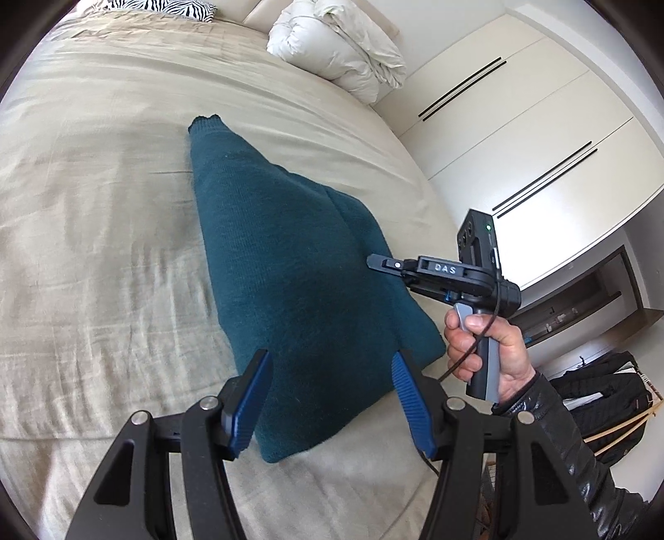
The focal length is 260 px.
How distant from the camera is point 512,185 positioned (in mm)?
1284

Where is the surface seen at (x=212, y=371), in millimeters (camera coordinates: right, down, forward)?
(-84, 58, 159)

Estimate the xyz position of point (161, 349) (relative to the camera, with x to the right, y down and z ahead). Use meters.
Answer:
(-0.114, 0.041, 0.140)

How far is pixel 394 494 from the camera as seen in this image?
0.669 feet

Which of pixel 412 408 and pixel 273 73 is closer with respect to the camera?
pixel 412 408

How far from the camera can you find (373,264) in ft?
0.949

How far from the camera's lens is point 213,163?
7.81 inches

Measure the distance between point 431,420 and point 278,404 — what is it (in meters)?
0.115

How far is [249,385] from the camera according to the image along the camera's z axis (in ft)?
0.279

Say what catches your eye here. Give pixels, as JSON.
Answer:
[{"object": "bed", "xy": [91, 207]}]

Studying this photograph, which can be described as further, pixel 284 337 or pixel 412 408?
pixel 284 337

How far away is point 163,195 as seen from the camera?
18.8 centimetres

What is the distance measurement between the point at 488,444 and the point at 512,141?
1.977m

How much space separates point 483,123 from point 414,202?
4.769 feet

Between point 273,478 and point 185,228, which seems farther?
point 185,228

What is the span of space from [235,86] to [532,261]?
1.738m

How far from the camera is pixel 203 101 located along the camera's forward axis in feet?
0.936

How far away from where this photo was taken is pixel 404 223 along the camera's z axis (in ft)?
1.793
